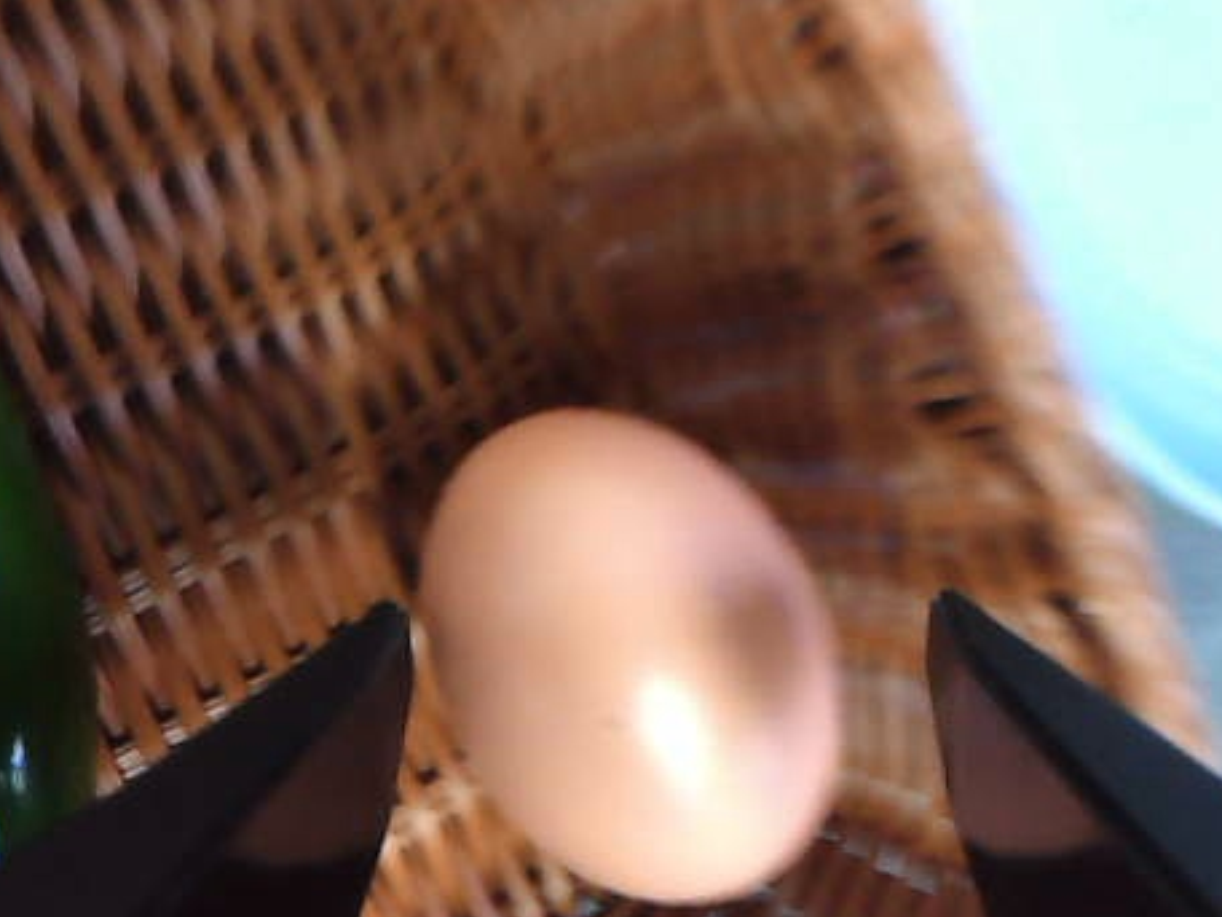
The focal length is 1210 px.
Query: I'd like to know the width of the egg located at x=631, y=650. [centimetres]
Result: 4.5cm
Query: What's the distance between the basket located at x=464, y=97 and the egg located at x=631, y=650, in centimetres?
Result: 7.3cm
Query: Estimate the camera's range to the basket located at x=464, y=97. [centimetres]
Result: 15.6cm
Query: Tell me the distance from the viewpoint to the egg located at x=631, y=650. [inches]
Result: 5.0in
